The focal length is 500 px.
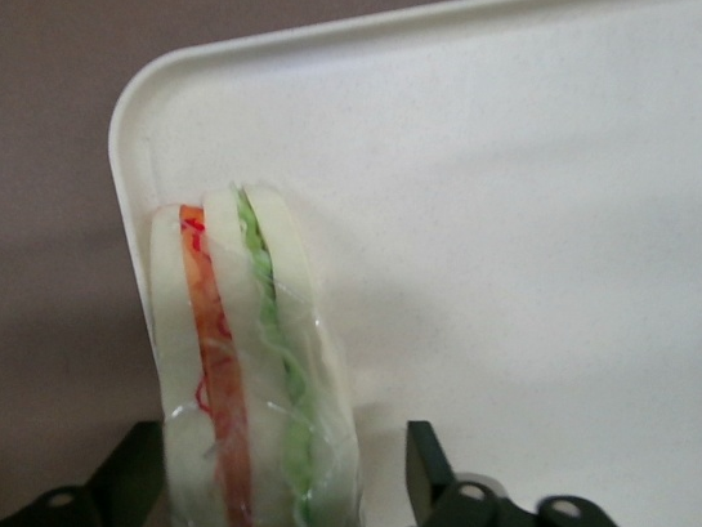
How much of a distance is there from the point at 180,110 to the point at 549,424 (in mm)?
187

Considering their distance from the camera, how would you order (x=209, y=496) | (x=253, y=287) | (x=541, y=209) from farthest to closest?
1. (x=541, y=209)
2. (x=253, y=287)
3. (x=209, y=496)

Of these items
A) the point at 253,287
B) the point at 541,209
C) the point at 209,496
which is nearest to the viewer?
the point at 209,496

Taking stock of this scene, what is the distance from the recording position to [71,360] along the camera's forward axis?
0.642 feet

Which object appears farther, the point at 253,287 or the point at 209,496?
the point at 253,287

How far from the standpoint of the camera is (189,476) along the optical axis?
0.412ft

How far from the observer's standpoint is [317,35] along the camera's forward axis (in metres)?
0.180

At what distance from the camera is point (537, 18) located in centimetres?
18.3

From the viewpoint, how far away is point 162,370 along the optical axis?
0.144 metres

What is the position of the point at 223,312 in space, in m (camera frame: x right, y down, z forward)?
(-0.039, 0.015, 0.154)

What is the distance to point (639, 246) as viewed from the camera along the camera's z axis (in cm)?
19.2

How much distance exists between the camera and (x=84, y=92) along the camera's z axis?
0.184m

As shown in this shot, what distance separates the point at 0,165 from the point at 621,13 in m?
0.237

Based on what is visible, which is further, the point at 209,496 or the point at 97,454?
the point at 97,454

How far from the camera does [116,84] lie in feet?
0.605

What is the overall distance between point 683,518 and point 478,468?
0.089m

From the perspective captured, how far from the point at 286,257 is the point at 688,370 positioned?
165 millimetres

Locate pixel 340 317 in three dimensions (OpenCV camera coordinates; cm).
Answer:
(-0.4, 2.1, 19.2)

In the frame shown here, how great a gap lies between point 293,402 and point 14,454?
0.462 ft

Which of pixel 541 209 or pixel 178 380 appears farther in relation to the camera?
pixel 541 209

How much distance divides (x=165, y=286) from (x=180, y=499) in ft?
0.215

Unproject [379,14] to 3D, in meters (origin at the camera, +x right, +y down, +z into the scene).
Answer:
(0.010, -0.089, 0.179)

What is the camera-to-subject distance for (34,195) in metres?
0.188
